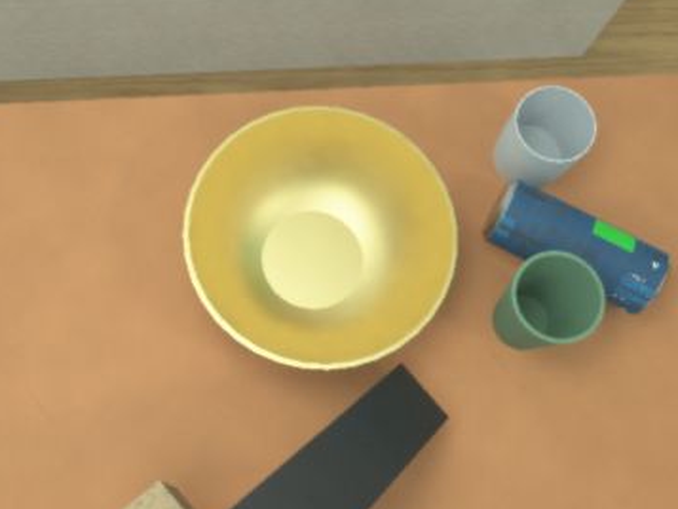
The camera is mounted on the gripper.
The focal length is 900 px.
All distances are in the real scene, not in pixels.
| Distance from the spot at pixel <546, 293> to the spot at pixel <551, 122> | 14.3 cm |
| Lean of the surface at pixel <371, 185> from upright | 42 degrees |
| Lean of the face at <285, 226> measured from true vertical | 88 degrees |
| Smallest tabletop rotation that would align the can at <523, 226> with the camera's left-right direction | 26 degrees |
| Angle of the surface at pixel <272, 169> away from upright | 40 degrees |
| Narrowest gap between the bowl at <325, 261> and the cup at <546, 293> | 4.0 cm |
